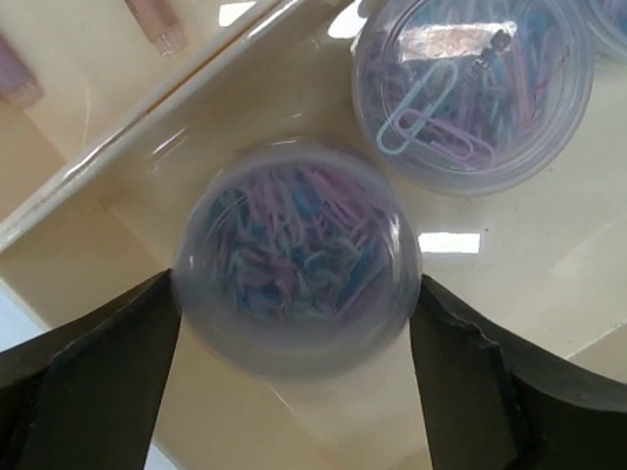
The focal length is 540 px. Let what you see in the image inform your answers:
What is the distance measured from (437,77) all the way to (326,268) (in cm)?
5.6

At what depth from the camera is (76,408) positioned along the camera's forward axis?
0.087 m

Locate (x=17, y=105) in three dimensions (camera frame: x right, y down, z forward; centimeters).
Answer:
(-10.3, -4.5, 18.6)

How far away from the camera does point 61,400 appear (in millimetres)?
82

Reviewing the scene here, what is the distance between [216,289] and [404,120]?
6.6 cm

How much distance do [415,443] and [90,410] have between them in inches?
6.44

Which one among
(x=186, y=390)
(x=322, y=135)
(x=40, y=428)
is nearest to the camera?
(x=40, y=428)

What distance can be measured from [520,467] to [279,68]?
5.79 inches

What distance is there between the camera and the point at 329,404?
221mm

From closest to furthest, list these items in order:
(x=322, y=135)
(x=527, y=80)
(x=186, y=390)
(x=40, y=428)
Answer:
(x=40, y=428)
(x=527, y=80)
(x=186, y=390)
(x=322, y=135)

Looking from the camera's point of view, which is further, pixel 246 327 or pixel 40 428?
pixel 246 327

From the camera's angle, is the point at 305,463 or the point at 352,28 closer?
the point at 352,28

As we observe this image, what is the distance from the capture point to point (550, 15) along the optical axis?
0.129 meters

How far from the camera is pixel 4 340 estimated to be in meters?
0.223

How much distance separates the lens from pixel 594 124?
0.185m

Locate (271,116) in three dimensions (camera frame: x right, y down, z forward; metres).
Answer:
(-0.015, -0.042, 0.188)

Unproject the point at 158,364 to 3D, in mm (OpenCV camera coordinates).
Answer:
(-38, 32, 133)

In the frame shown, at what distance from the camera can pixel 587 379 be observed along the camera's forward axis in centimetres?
7.9

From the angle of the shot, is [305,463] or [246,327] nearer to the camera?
[246,327]

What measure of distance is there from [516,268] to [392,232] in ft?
0.270

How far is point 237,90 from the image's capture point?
0.185 meters

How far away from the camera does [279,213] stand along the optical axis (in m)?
0.140
